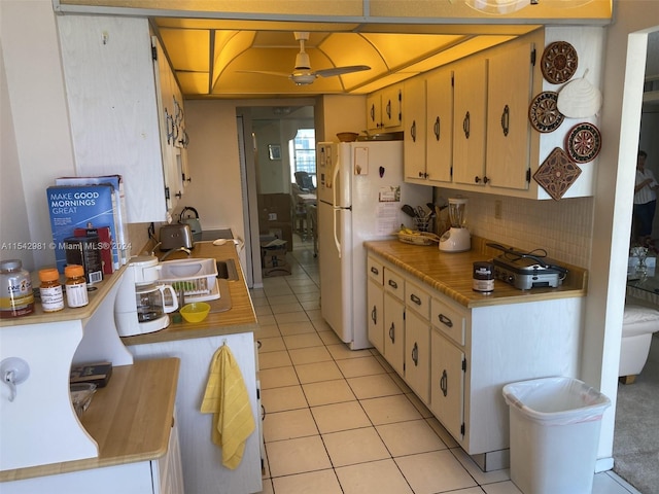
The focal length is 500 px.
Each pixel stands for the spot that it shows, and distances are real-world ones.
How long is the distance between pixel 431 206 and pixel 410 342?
1.35m

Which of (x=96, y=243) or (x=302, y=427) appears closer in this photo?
(x=96, y=243)

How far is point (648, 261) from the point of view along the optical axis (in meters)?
3.80

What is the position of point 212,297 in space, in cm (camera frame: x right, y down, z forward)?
(-60, 26, 258)

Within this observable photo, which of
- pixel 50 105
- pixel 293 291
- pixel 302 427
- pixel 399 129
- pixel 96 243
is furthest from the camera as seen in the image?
pixel 293 291

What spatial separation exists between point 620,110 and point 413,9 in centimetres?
104

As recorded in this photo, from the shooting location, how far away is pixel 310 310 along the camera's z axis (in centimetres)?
529

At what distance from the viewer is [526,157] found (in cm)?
244

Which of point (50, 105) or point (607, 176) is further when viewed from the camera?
point (607, 176)

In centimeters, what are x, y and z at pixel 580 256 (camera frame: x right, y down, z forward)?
(128, 5, 255)

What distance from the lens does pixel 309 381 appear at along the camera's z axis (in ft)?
11.9

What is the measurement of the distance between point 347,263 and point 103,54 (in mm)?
2517

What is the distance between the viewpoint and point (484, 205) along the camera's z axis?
346 cm

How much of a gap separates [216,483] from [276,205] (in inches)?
218

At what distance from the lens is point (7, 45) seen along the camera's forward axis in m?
1.85

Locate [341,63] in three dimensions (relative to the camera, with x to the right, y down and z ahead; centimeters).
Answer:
(10, -153, 416)

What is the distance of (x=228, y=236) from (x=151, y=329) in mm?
2832

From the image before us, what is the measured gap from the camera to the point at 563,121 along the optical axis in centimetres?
236

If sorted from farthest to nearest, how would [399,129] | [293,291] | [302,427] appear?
1. [293,291]
2. [399,129]
3. [302,427]

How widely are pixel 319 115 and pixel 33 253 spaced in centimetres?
359

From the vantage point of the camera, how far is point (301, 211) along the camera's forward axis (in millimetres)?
9477

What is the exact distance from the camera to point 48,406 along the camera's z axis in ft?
4.39
